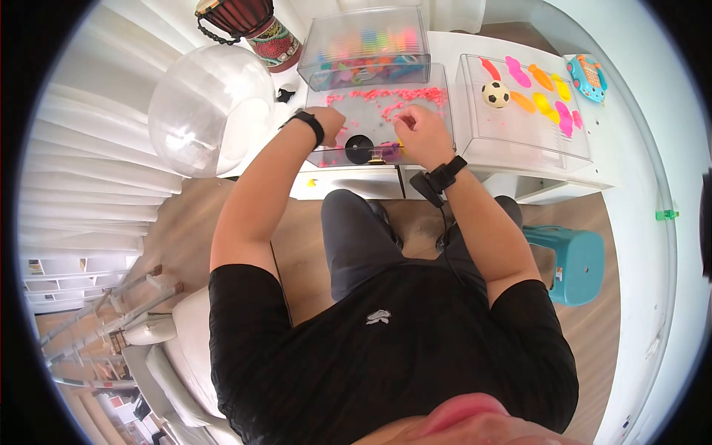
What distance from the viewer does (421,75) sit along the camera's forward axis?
514mm

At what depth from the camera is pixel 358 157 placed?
20.56 inches

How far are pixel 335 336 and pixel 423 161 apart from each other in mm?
289

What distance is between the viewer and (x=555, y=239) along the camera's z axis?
697mm

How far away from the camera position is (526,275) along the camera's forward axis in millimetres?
307

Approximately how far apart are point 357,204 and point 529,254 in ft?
1.659

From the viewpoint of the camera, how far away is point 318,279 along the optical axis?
1333 mm

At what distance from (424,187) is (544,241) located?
72.4 cm

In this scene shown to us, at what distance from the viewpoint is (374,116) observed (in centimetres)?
54.1

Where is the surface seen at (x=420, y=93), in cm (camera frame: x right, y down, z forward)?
(13.7, -35.1, 52.1)

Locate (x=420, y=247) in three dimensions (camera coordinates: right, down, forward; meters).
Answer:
(0.260, 0.108, 1.125)

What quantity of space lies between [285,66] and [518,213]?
902mm

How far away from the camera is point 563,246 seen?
654 mm

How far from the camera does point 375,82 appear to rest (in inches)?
21.39

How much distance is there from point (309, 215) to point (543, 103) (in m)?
1.220

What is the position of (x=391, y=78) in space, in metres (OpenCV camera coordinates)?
(0.062, -0.407, 0.534)

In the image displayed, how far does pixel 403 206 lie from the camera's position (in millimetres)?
1196
